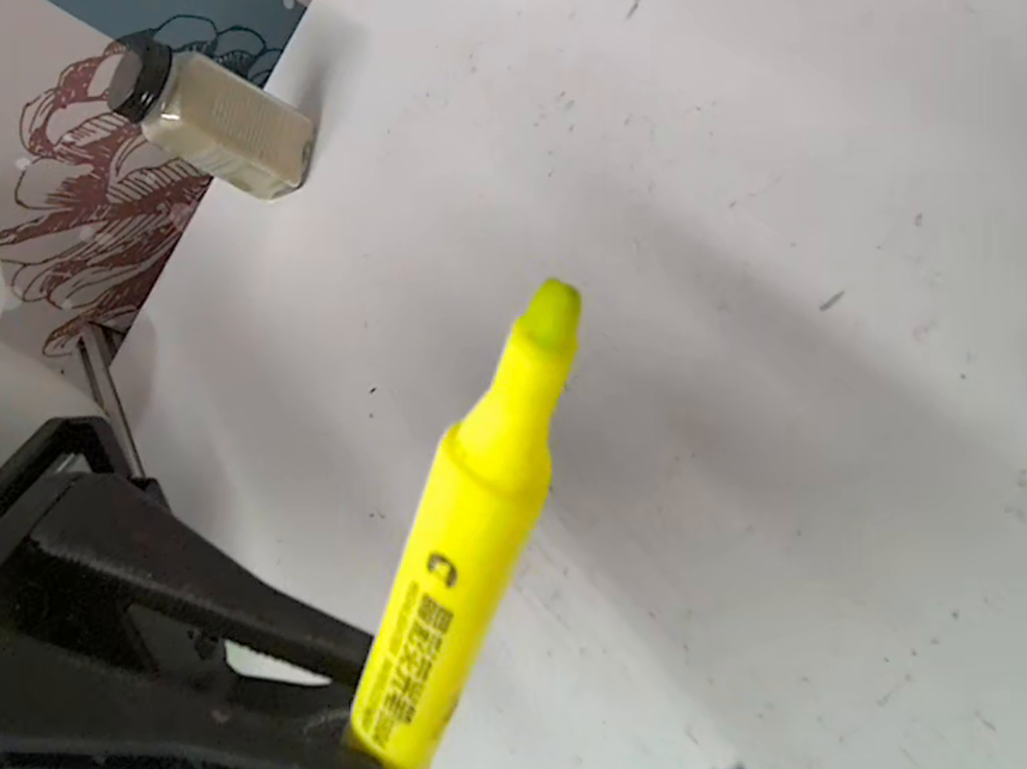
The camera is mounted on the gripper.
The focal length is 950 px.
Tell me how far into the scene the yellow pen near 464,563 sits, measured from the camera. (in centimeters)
12.4
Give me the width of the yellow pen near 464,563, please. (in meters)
0.014
